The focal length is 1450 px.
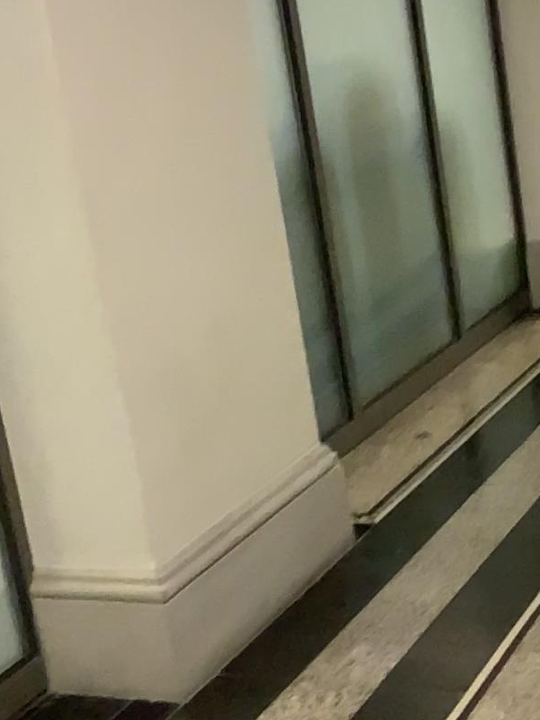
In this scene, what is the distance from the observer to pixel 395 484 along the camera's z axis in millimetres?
4257

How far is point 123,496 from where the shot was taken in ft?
10.2

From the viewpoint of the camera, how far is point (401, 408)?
190 inches

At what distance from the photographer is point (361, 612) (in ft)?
11.3

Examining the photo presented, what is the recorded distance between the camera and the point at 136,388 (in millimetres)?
3092

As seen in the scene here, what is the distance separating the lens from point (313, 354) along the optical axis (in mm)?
4136

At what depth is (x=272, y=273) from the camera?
11.8ft

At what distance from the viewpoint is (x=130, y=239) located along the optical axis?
3068 mm

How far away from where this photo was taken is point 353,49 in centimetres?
478
